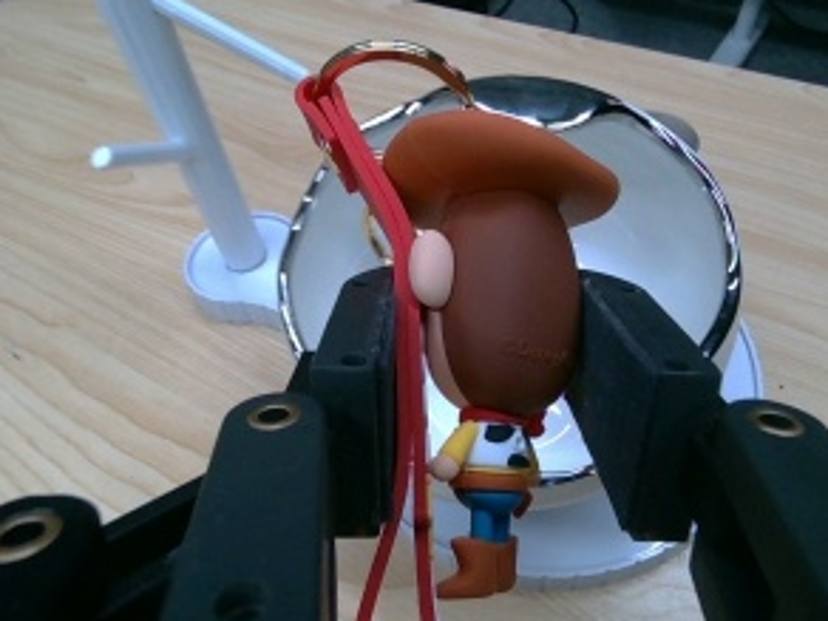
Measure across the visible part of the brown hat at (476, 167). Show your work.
Real span ≈ 3.4 cm
Edges: (387, 169), (602, 165)
Apparent span = √((602 - 387)² + (169 - 165)²) = 215 px
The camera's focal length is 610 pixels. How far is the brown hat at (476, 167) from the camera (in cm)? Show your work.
Depth = focal length × real span / apparent span = 610 × 3.4 / 215 = 9.6 cm
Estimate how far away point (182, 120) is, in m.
0.221
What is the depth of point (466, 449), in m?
0.086
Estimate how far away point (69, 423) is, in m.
0.258
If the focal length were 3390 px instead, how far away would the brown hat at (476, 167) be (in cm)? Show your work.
Depth = focal length × real span / apparent span = 3390 × 3.4 / 215 = 53.6 cm
